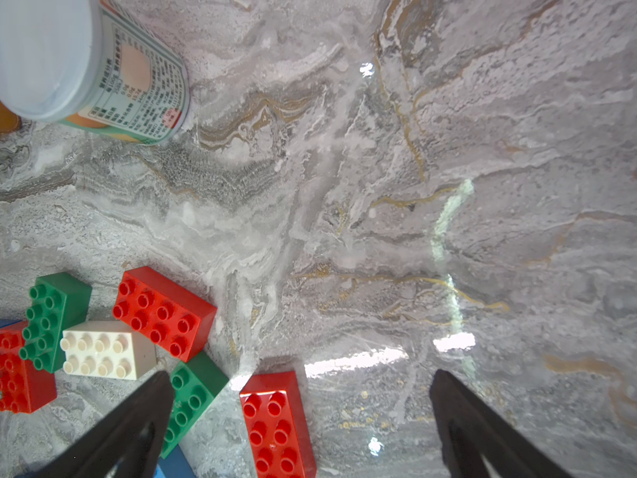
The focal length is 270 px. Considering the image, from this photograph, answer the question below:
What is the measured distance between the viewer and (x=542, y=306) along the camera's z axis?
146mm

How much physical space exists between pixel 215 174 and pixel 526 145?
6.90 inches

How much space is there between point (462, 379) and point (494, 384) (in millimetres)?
15

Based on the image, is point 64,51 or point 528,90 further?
point 528,90

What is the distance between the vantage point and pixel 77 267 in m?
0.203

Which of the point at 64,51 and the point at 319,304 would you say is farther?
the point at 319,304

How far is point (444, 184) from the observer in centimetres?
14.9

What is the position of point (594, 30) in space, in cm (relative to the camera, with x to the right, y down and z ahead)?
(12.7, -9.0, 13.2)

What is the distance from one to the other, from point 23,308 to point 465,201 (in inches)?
13.85

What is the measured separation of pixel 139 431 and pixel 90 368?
0.155 metres

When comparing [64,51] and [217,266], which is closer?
[64,51]

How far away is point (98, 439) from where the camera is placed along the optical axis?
0.203 feet

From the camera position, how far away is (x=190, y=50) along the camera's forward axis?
16.9 centimetres

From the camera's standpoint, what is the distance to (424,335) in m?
0.158

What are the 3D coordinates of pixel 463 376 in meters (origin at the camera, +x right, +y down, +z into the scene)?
(0.080, 0.071, 0.157)

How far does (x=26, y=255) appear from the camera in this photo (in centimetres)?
21.2

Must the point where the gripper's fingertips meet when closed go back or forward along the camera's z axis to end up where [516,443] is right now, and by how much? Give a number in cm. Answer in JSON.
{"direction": "back", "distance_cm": 2.8}

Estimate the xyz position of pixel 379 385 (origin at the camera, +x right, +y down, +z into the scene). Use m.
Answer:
(0.036, 0.082, 0.166)

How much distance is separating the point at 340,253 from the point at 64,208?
221 mm

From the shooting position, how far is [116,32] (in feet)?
0.382

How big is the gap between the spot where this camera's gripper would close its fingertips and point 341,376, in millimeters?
82

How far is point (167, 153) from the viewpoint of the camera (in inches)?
7.03

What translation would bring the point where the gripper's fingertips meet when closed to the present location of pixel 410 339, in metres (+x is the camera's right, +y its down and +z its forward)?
(0.059, 0.005, 0.064)

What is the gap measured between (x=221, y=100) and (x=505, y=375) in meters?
0.222

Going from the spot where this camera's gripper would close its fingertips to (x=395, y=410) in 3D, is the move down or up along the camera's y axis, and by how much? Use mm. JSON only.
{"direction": "down", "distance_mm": 46}
